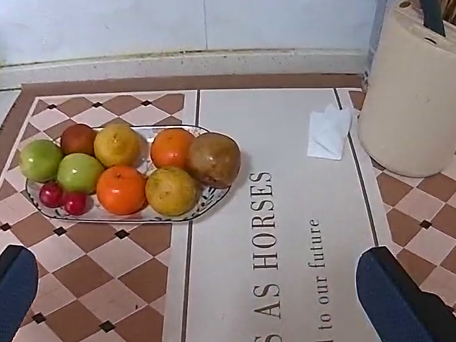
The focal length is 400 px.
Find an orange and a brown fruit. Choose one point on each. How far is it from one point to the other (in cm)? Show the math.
Orange: pixel (120, 186), depth ~ 46.8 cm
Brown fruit: pixel (214, 156), depth ~ 46.0 cm
Gap across the image ~ 11.6 cm
Depth gap = 46.8 - 46.0 = 0.8 cm
Distance = sqrt(gap across the image**2 + depth gap**2) = sqrt(11.6**2 + 0.8**2) = 11.6 cm
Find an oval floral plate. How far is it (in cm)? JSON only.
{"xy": [211, 194], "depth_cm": 49.8}
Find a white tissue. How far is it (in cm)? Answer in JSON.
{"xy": [327, 130], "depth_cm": 55.0}
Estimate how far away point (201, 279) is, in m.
0.434
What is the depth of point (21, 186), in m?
0.544
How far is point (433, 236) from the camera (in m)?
0.436
